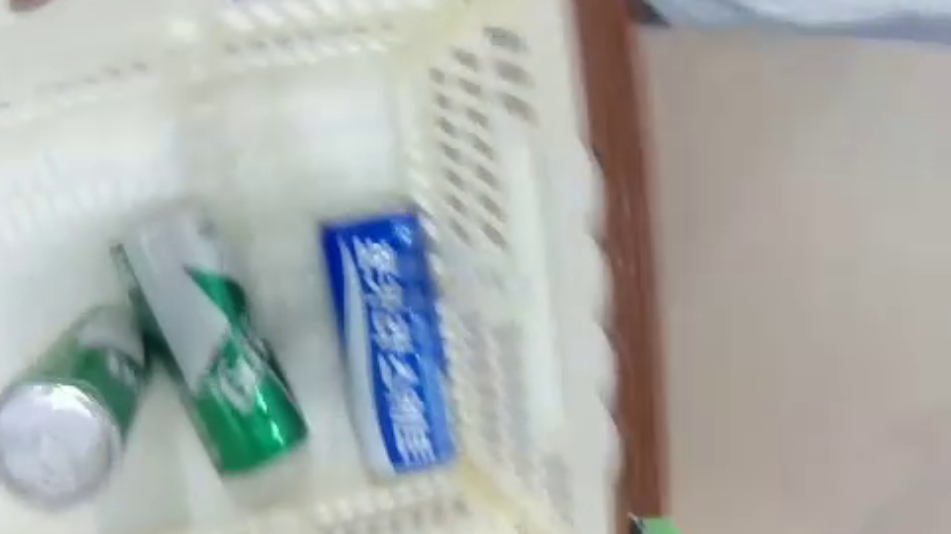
Going by the photo, to move the blue can at column 384, row 341 to where the slim green can at column 220, row 360 is, would you go right or left?

left

Is the blue can at column 384, row 341 small enough across to fit between gripper fingers set to 0.1m?

yes

